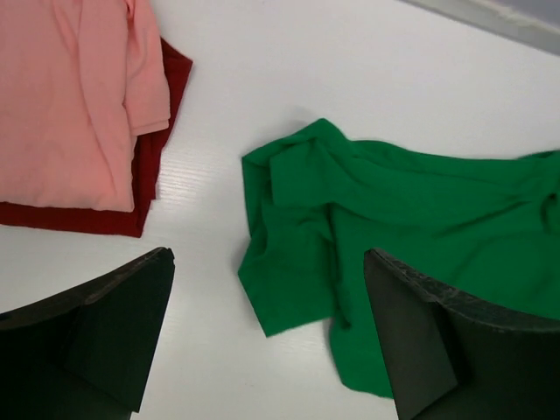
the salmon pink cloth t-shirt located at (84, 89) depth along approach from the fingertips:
7.0 inches
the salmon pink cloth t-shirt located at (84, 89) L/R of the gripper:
left
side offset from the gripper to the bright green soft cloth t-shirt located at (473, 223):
right 9.3 inches
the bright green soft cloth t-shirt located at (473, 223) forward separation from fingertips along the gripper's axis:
6.6 inches
